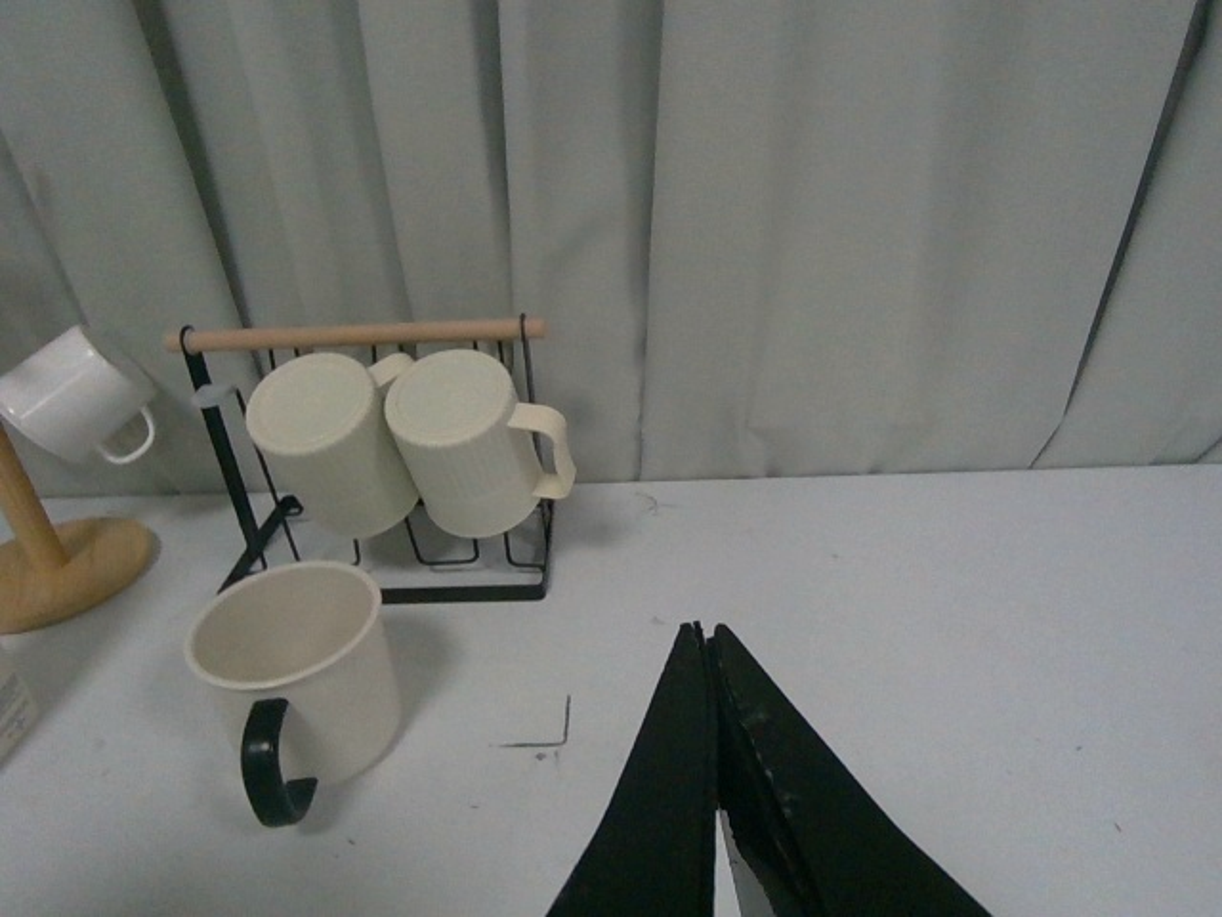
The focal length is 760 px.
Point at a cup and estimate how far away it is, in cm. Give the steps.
Pixel: (291, 650)
Edges: (259, 573), (350, 777)
Size in the image = √((350 − 259)² + (777 − 573)²) = 223 px
Real size ≈ 11.8 cm
Depth = focal length × real size ÷ size in the image = 760 × 11.8 ÷ 223 = 40.2 cm
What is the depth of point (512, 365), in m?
0.520
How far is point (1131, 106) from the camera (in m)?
0.469
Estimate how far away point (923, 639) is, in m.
0.483
